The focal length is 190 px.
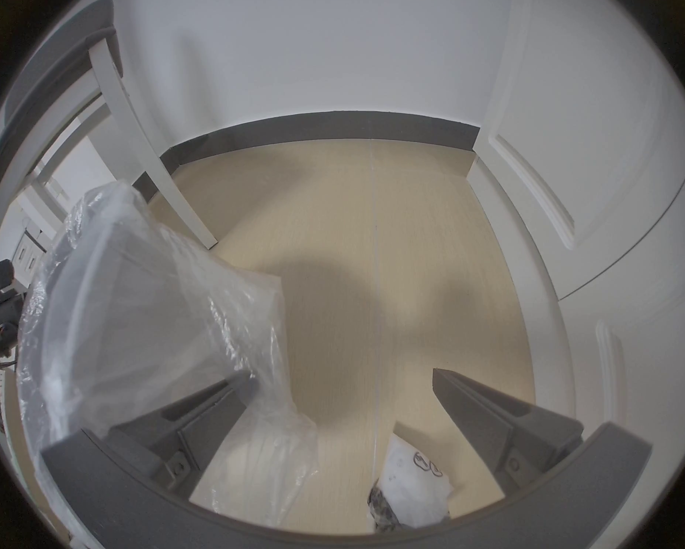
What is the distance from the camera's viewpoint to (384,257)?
31.5 cm

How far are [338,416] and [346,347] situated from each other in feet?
0.294

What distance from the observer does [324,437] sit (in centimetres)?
18.9

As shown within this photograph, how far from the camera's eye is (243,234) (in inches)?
14.09

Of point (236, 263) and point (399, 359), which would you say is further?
point (236, 263)

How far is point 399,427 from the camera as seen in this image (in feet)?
0.624

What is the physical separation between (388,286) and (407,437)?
8.34 inches

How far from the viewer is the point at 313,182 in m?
0.432

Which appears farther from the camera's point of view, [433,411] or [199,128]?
[199,128]

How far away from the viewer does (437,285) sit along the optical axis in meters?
0.286

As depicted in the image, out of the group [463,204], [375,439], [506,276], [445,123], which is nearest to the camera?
[375,439]

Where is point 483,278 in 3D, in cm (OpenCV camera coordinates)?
(24.9, 0.5, 28.8)

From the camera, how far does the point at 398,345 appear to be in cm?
24.3

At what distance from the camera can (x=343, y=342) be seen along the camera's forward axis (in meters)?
0.250

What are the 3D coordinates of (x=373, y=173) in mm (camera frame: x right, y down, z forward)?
(78, -253, 444)

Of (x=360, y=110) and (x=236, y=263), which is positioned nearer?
(x=236, y=263)

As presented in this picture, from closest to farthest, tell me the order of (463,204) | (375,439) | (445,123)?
(375,439), (463,204), (445,123)

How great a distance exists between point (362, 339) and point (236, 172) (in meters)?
0.586

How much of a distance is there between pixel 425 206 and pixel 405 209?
49mm

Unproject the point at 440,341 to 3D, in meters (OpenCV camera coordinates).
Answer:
(0.139, 0.094, 0.242)

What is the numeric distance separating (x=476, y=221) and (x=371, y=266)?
0.883 ft

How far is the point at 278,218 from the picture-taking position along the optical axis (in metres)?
0.374

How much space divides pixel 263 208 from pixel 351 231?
210 mm
